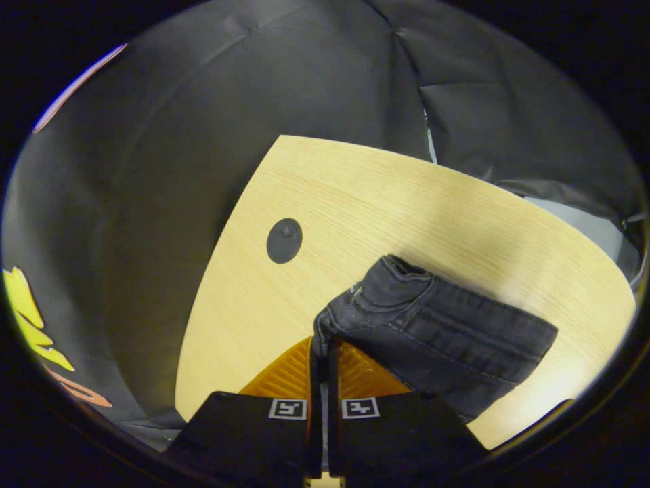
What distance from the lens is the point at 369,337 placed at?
148 millimetres

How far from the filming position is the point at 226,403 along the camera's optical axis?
5.6 cm

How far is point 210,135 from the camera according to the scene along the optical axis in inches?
9.29

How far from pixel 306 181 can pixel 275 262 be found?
0.393 ft

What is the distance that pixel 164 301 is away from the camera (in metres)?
0.295

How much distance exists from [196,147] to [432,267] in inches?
12.60

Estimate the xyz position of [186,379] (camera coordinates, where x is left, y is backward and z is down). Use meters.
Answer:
(0.354, -0.364, 0.389)

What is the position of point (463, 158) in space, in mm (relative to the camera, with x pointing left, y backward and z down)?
(-483, -590, -342)

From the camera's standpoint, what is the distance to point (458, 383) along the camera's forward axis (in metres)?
0.100

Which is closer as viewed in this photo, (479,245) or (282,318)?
(479,245)

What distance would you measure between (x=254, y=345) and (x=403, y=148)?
569mm

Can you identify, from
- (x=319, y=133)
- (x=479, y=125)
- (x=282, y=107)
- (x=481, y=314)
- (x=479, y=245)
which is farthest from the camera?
(x=479, y=125)

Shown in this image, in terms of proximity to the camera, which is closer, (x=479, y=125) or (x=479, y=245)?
(x=479, y=245)

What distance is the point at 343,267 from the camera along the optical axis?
201mm

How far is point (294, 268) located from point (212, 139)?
0.763ft

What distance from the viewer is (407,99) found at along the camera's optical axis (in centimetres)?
38.3

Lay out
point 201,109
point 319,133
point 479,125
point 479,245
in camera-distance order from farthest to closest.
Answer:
point 479,125 > point 319,133 > point 201,109 > point 479,245

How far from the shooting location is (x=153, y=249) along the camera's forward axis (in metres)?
0.248

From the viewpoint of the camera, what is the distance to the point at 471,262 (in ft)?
0.454

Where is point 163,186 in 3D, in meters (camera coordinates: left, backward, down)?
(0.216, -0.223, -0.089)

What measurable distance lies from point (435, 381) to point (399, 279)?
94 mm

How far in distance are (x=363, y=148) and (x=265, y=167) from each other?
16.9 centimetres

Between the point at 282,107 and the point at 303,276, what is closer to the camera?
the point at 303,276
